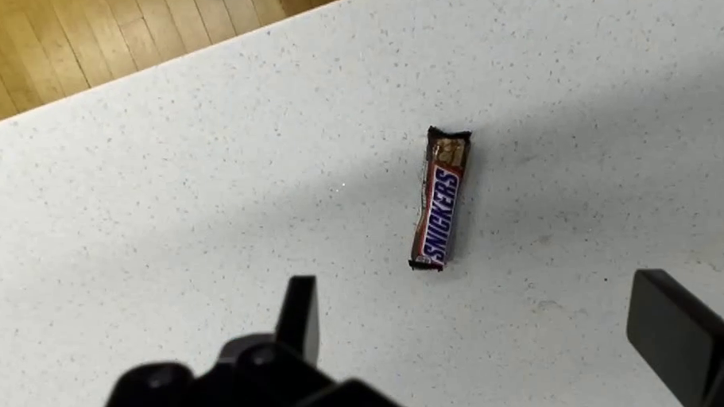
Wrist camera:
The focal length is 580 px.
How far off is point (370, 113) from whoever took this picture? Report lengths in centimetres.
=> Approx. 46.5 centimeters.
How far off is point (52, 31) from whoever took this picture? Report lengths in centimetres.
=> Approx. 144.0 centimeters.
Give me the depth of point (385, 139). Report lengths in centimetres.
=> Approx. 47.1 centimeters.
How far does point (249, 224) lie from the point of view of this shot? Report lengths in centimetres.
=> Approx. 48.8 centimeters.
